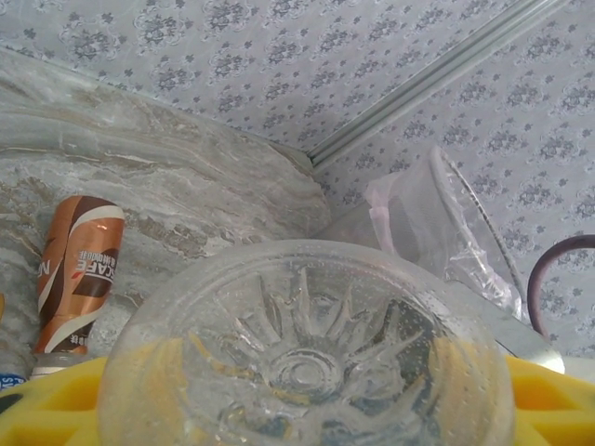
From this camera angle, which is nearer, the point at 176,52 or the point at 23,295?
the point at 23,295

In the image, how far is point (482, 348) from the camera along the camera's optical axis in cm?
7.0

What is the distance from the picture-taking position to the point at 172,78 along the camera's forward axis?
54.4 cm

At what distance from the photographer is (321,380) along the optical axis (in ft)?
0.232

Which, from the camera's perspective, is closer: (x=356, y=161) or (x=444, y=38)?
(x=444, y=38)

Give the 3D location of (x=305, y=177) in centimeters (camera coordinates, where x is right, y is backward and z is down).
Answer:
(0.7, -79.7, -9.9)

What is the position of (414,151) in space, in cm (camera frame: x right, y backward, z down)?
(23.9, -77.7, -15.3)

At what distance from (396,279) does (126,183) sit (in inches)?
16.99

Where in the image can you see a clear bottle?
(307, 361)

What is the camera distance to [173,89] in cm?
56.4

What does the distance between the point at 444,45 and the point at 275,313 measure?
29.92 inches

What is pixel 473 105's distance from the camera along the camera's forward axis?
0.708m

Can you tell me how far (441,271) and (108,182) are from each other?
396 mm

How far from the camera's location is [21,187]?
1.139 ft

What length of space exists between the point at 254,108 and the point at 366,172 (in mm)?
306

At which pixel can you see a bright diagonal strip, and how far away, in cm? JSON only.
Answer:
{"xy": [437, 77], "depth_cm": 73.6}

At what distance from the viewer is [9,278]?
30.8cm

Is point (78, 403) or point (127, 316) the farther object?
point (127, 316)

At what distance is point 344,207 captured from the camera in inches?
34.33
